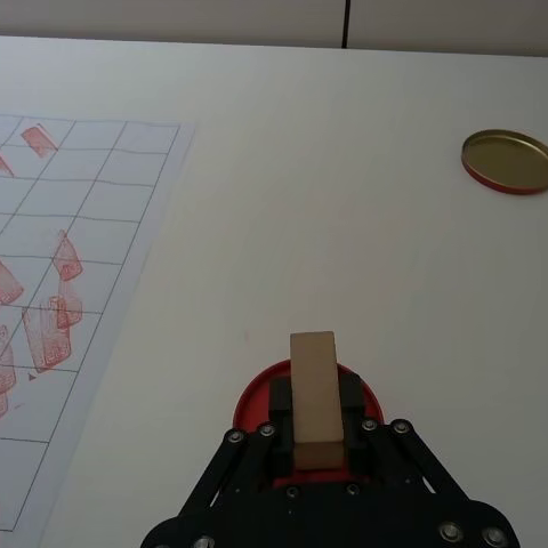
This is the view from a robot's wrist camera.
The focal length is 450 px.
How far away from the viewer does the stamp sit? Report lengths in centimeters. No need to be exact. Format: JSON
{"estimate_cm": 17}
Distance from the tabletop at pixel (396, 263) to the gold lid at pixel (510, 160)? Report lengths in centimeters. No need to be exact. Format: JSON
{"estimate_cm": 12}
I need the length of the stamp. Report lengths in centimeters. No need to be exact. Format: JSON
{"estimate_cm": 5}
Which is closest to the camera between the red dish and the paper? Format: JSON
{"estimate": "red dish"}
